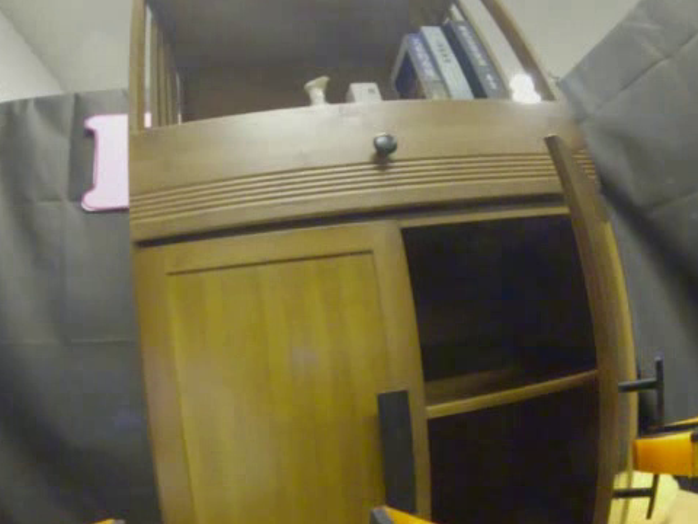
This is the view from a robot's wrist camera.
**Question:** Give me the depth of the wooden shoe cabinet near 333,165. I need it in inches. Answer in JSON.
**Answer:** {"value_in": 21.1}

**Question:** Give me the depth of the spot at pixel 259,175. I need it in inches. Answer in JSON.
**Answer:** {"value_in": 20.5}

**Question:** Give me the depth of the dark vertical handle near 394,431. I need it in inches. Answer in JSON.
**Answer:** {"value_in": 16.9}

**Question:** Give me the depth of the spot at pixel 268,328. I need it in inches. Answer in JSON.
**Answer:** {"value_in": 18.5}

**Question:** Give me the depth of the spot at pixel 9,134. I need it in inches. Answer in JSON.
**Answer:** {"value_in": 41.3}

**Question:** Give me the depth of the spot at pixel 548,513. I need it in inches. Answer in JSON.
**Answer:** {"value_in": 25.6}

